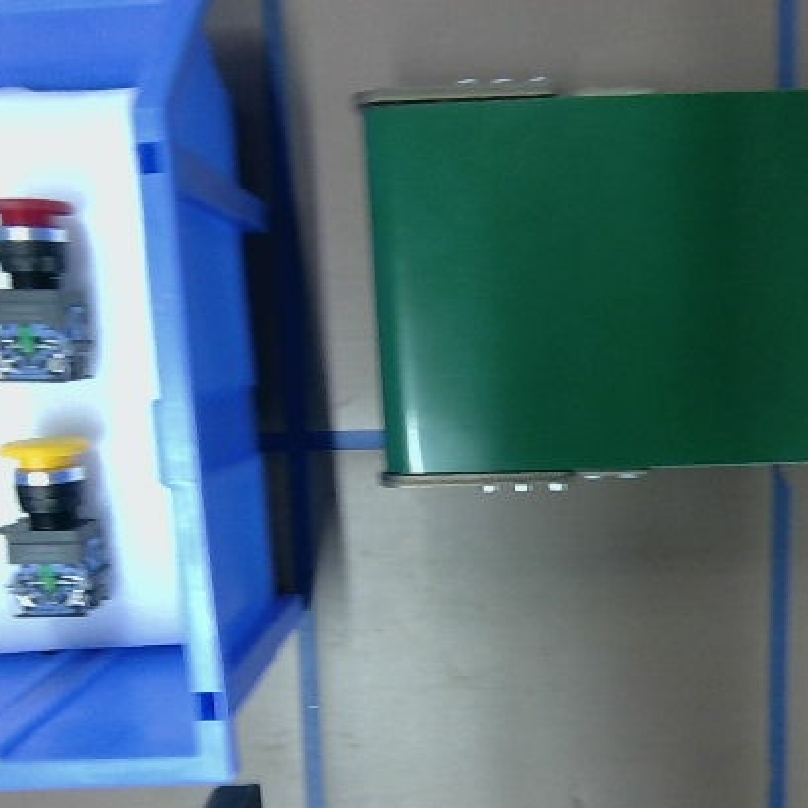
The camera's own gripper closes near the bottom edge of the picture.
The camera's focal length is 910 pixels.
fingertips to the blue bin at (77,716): 27.1 cm
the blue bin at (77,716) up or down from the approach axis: down
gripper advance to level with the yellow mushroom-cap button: 24.4 cm
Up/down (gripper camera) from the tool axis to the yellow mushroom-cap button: up
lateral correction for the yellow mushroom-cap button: left
